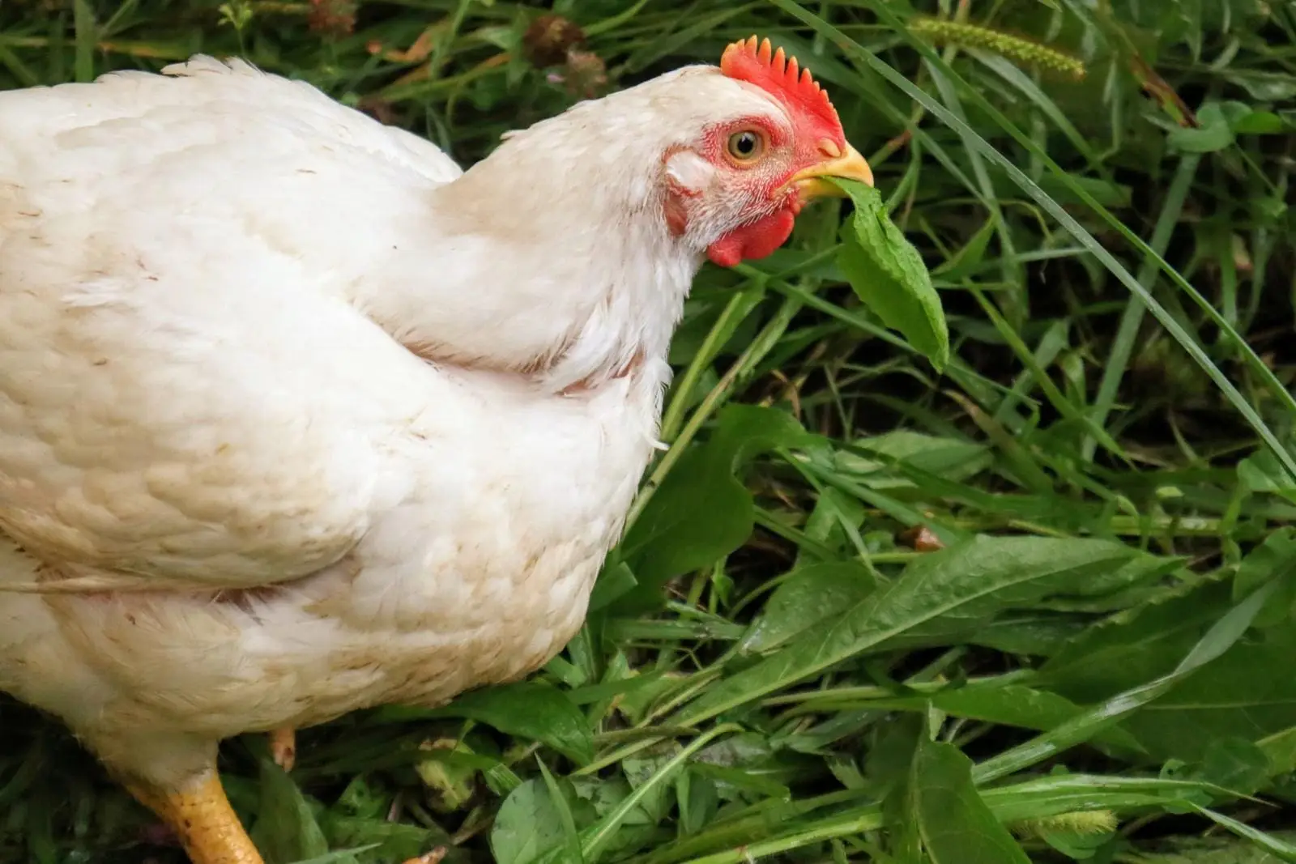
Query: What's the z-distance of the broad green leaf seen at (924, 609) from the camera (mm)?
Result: About 550 millimeters.
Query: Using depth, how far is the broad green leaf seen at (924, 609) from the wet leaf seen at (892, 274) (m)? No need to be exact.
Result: About 0.14 meters.
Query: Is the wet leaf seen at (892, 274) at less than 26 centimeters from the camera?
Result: No.
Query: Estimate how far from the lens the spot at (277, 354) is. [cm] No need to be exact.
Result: About 43 centimeters.
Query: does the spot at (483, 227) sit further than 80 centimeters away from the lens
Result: No.
